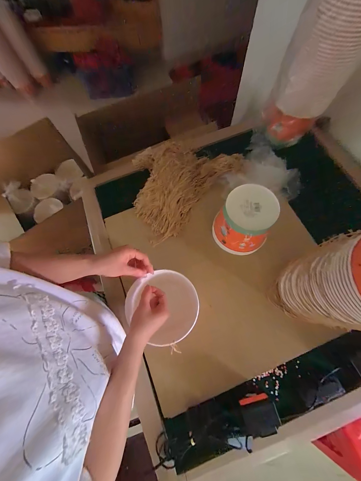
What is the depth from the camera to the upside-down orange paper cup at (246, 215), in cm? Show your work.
Edges: (265, 187), (227, 252)
Physical size across the view ~ 20.9 cm
Size in pixels = sqrt((265 - 227)**2 + (252 - 187)**2) = 75 px
Focal length ~ 190 px
Distance = focal length * physical size / size in pixels = 190 * 20.9 / 75 = 52.9 cm
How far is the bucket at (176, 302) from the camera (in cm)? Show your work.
Edges: (162, 269), (162, 347)
Physical size across the view ~ 19.7 cm
Size in pixels = 347 - 269 = 78 px
Distance = focal length * physical size / size in pixels = 190 * 19.7 / 78 = 48.0 cm
